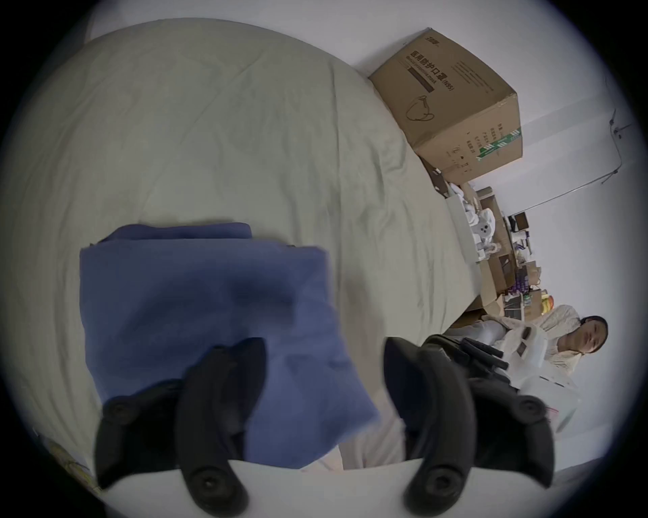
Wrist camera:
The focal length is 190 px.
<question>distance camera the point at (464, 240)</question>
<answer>615 millimetres</answer>
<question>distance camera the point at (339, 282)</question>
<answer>226 millimetres</answer>
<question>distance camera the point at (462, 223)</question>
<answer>615 millimetres</answer>
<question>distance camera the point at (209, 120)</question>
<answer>172 millimetres</answer>
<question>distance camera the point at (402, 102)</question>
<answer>594 millimetres</answer>
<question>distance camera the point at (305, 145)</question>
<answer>255 millimetres</answer>
